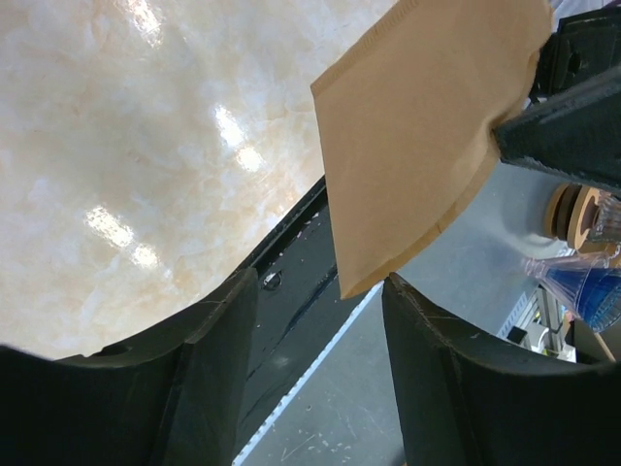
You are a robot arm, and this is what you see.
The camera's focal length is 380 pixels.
| distance the spot at column 403, row 354 to the spot at column 37, row 181 (cm) | 20 |
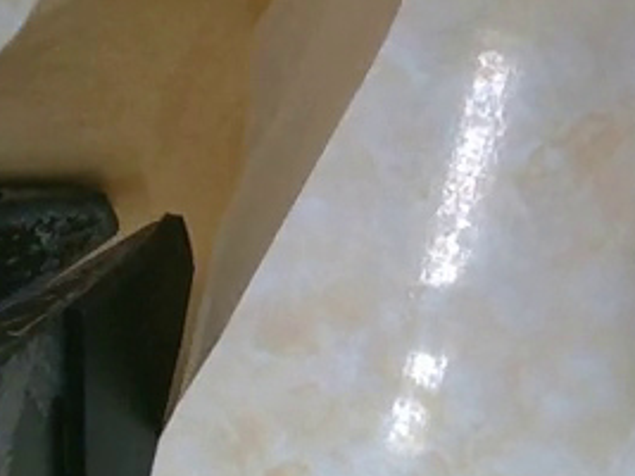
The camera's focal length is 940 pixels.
| distance the spot at column 357, row 196 to the spot at column 562, row 343 (cm) | 9 |
